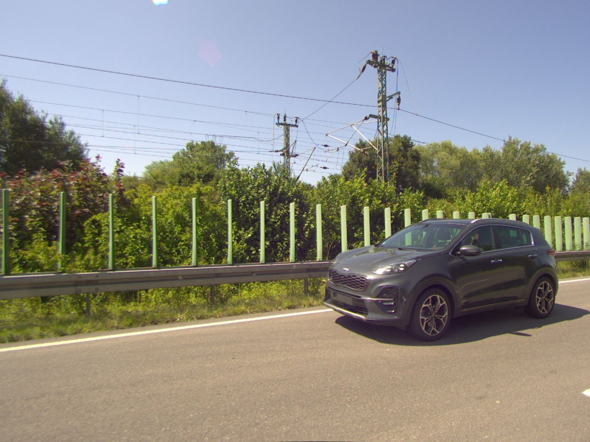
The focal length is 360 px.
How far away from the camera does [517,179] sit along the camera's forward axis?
208ft

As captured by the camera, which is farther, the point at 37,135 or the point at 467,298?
the point at 37,135

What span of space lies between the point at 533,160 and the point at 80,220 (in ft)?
240

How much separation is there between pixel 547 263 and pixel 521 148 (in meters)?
73.4

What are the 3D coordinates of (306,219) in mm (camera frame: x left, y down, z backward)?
(-382, -53, -11055)

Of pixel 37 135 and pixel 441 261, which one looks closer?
pixel 441 261

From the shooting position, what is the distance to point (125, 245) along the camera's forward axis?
8.71 meters

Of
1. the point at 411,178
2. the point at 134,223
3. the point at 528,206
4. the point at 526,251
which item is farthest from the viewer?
the point at 411,178

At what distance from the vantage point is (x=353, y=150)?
50.6m

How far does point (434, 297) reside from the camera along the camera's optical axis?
510 centimetres

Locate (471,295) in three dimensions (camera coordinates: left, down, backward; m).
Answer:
(-2.52, 1.03, -5.02)

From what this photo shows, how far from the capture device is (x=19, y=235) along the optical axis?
8248mm

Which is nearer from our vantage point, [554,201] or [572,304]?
[572,304]

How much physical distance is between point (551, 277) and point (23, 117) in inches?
1550

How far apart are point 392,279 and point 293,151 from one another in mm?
27106

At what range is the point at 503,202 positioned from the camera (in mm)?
15716

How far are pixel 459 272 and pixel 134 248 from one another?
719 cm

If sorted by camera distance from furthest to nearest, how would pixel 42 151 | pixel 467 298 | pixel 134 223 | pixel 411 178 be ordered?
pixel 411 178, pixel 42 151, pixel 134 223, pixel 467 298

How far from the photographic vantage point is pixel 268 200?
11.2m

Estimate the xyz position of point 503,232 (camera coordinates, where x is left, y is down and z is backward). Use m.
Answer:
(-3.47, 0.19, -5.82)

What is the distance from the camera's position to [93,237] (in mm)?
8769

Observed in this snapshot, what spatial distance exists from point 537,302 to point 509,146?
72.2 metres

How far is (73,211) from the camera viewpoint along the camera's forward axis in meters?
9.17
